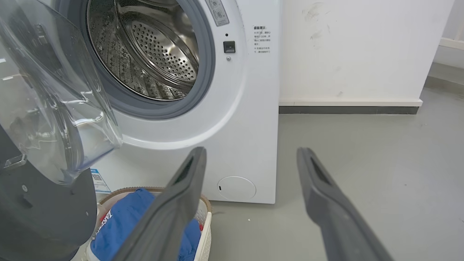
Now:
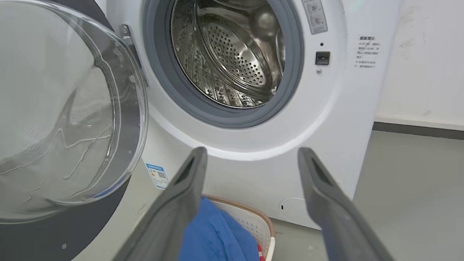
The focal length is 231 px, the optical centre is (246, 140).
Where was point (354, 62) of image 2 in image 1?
[253, 49]
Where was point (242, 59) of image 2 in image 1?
[170, 55]
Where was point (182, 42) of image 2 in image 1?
[105, 41]
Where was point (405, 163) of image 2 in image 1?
[326, 139]
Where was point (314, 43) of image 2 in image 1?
[220, 34]
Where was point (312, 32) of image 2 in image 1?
[217, 24]
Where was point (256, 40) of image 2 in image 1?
[181, 36]
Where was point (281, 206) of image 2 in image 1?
[219, 187]
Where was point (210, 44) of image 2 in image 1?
[136, 42]
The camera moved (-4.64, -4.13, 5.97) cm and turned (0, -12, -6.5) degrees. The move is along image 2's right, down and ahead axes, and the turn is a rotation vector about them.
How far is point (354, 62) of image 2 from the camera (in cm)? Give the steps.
Match in image 1: (253, 49)
Lens distortion: small
With the camera's turn undone = (253, 49) rotated by (0, 12, 6.5) degrees = (313, 50)
Disparity in x = 313 - 354 = -41 px
Pixels from centre = 313 - 246 = 67 px
Depth = (focal length * move right - pixels from centre * move ahead) / disparity = (231 * (-4.64) - 67 * 5.97) / (-41) = (-1071.84 - 399.99) / (-41) = -1471.83 / (-41) = 35.9 cm
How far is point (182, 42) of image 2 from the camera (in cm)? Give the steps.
Match in image 1: (105, 41)
Lens distortion: small
With the camera's turn undone = (105, 41) rotated by (0, 12, 6.5) degrees = (175, 39)
Disparity in x = 175 - 182 = -7 px, too small to triangulate
Estimated depth ~ 75.2 cm
